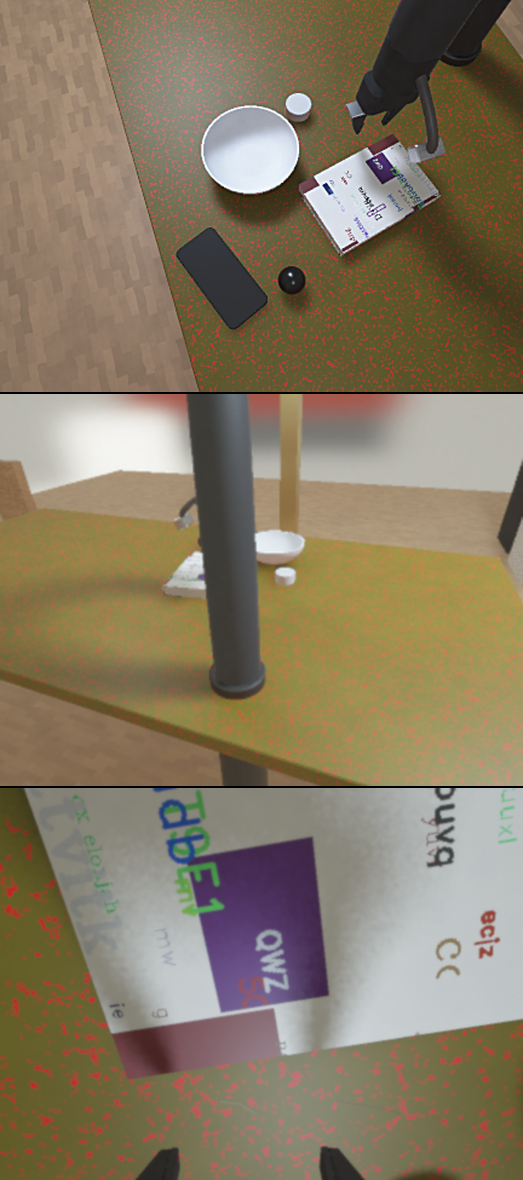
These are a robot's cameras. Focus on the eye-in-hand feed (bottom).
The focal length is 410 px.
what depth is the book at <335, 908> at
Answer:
12.2 cm
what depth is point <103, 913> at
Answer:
12.1 cm
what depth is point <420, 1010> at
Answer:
13.7 cm
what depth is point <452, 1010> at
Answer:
13.7 cm
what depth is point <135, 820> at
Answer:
11.1 cm
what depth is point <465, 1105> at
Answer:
18.4 cm
